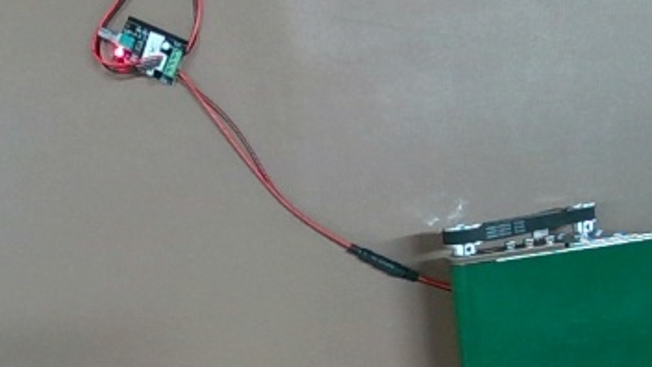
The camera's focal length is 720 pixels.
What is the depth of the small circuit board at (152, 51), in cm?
53.2
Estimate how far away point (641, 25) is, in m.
0.552
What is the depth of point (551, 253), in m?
0.508
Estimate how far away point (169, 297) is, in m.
0.579
